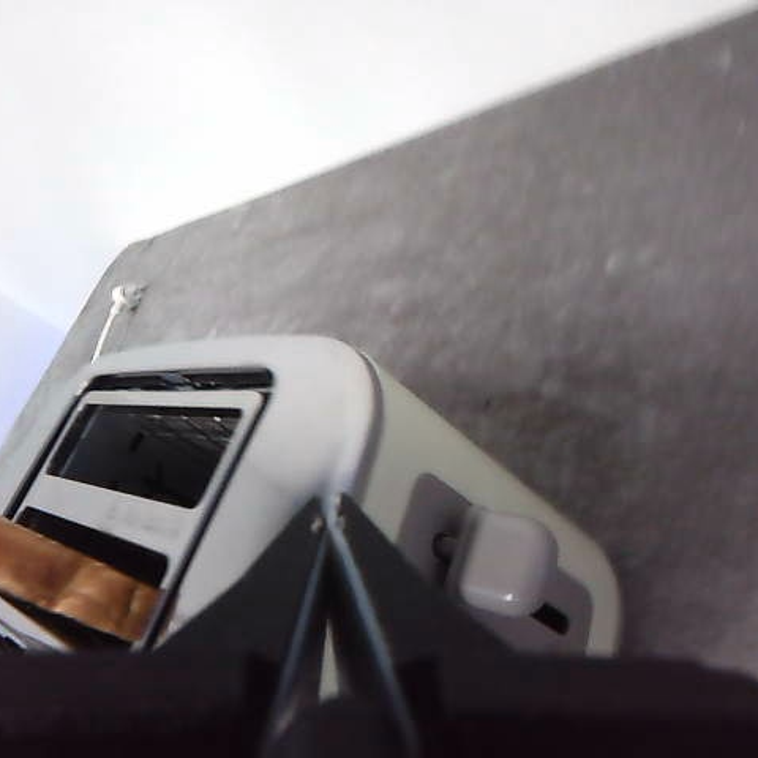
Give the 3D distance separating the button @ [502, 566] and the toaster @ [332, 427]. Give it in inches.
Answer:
2.4 in
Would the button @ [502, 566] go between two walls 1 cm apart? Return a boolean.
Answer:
false
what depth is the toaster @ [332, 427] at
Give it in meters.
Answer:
0.208 m
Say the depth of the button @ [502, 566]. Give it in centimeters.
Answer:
20.0 cm
